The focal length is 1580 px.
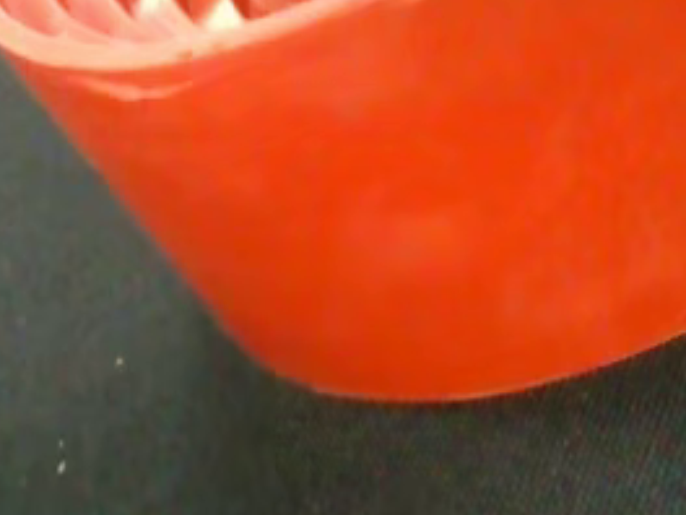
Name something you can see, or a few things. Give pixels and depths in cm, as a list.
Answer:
- stand (505, 144): 13.6 cm

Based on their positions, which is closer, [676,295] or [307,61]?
[307,61]

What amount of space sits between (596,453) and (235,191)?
0.041m

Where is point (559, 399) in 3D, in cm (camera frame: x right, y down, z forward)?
(2.1, 1.4, 15.5)

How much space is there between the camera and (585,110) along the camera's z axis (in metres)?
0.135

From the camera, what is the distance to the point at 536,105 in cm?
13.4

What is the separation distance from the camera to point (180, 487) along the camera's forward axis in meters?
0.170

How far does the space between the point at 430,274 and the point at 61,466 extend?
0.189 feet

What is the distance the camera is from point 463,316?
0.494 ft

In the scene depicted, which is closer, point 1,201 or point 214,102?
point 214,102

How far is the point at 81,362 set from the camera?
0.631 feet

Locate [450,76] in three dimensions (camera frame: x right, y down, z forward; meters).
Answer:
(0.009, -0.015, 0.131)

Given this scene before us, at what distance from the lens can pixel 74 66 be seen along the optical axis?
0.141m

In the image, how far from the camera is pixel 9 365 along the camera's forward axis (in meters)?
0.199

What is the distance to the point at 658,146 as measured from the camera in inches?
5.52

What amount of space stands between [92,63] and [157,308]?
0.058 metres

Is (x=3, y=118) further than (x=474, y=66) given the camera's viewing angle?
Yes
